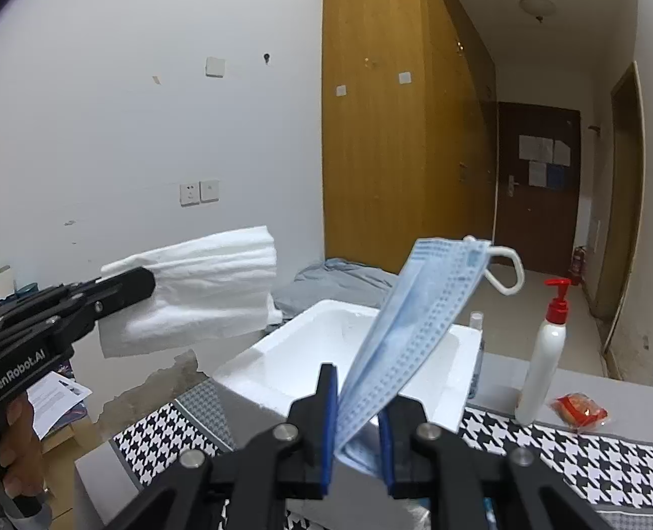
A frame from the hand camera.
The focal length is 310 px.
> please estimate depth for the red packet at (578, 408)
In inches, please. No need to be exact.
11 inches
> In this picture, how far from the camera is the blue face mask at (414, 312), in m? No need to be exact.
0.11 metres
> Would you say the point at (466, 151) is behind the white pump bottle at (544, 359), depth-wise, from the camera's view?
Yep
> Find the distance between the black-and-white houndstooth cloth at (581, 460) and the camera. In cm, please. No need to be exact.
22 centimetres
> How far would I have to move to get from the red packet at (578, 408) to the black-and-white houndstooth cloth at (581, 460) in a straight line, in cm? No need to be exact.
8 centimetres
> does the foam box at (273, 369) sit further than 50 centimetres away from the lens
Nope
